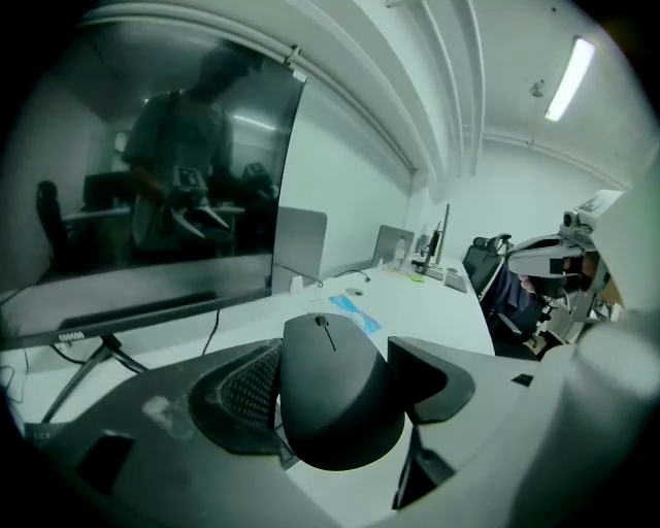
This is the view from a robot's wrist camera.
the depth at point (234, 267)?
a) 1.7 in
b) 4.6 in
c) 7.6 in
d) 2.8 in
c
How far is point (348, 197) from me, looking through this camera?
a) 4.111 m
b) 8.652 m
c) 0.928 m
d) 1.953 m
c
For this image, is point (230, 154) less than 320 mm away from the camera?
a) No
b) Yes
b
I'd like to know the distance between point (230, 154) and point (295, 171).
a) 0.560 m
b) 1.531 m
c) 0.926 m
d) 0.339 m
a
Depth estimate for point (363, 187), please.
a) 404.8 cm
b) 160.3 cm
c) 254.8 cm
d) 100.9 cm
d
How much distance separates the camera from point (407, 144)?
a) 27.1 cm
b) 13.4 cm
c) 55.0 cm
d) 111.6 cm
d
